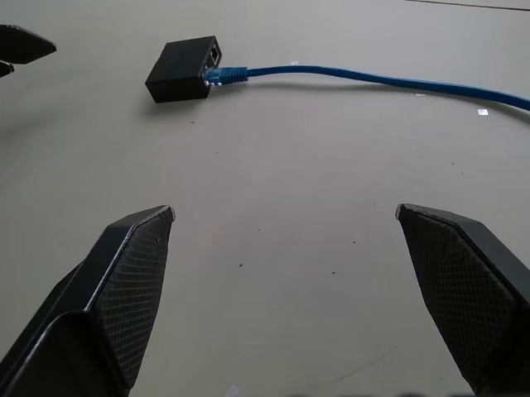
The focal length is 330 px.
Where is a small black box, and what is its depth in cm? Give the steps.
Location: (175, 78)
Endpoints: (151, 73), (218, 66)
Span in the image = √((218 - 151)² + (73 - 66)²) = 67 px
True span ≈ 5.1 cm
Depth = focal length × true span / span in the image = 330 × 5.1 / 67 = 25.1 cm
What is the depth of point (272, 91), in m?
0.222
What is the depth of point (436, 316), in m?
0.081
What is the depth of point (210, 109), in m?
0.227
